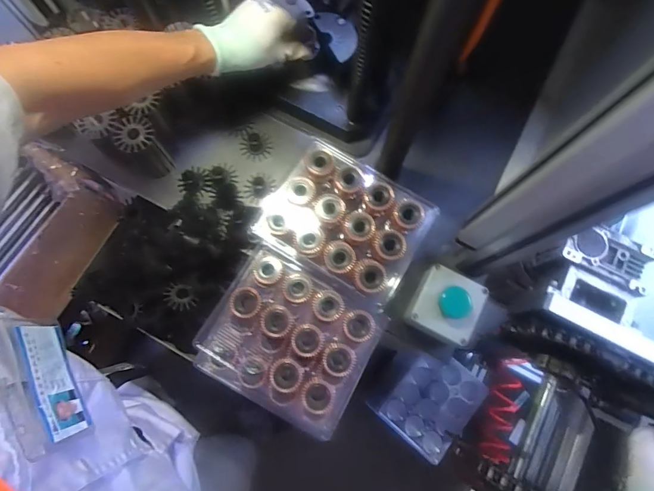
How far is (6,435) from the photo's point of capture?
24.3 centimetres

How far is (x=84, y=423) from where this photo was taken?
313 millimetres

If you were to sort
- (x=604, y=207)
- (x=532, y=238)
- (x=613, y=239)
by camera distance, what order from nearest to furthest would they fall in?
(x=604, y=207) < (x=532, y=238) < (x=613, y=239)

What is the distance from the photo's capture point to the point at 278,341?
500 millimetres

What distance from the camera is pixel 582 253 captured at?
54.6 cm

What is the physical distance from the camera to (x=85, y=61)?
1.149 feet

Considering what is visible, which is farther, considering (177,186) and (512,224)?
(177,186)

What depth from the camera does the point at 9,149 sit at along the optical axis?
31.0 cm

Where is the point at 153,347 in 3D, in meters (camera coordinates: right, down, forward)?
(-0.432, 0.255, 0.981)

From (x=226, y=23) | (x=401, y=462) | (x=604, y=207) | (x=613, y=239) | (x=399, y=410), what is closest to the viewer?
(x=604, y=207)

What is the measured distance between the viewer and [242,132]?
598 millimetres

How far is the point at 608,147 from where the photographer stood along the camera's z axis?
0.796 ft

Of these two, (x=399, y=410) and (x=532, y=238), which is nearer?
(x=532, y=238)

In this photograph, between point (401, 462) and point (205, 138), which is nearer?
point (205, 138)

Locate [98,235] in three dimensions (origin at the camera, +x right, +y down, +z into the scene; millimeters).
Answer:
(-342, -15, 589)

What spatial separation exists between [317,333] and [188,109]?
0.407 metres

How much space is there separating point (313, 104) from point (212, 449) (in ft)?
2.055

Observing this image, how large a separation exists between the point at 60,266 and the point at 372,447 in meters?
1.188

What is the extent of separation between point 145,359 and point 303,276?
68.2cm

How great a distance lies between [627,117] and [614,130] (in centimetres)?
1.2

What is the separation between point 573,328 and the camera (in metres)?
0.497

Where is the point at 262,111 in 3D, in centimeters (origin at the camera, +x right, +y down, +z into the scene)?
(-10.4, -21.5, 63.2)

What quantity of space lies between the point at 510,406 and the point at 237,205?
1016mm
